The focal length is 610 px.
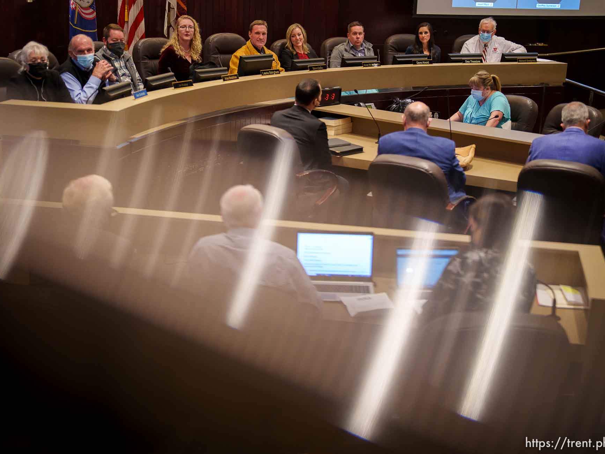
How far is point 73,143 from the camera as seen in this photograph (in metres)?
2.94

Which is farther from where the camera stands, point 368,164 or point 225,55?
point 225,55

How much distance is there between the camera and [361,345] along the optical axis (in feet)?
7.42

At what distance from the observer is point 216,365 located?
195cm

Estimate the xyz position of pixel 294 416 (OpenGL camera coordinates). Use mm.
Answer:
(-27, -636, -2039)

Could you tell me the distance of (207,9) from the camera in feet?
23.5

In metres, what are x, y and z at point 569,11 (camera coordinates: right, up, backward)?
(3.59, 2.90, -8.21)

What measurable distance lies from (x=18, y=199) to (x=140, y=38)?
444 centimetres

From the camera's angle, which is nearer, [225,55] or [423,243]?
[423,243]

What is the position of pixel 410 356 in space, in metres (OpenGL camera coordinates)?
(0.36, -0.43, -2.04)

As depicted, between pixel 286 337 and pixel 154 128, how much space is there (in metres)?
1.87

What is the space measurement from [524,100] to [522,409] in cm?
354

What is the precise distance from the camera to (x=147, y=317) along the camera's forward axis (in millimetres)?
2084

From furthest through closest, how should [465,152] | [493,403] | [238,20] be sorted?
[238,20] > [465,152] > [493,403]

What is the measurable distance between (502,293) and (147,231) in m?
1.41

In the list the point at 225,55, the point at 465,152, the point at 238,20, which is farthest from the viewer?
the point at 238,20

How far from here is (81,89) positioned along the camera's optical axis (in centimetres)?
364

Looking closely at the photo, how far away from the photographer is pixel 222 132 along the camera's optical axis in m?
3.95

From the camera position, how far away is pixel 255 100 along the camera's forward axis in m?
4.30

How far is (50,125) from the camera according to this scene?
2.91m

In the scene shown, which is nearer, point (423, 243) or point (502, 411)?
point (502, 411)

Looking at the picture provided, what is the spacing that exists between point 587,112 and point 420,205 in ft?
4.20

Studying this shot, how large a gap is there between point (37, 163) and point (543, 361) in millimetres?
2385
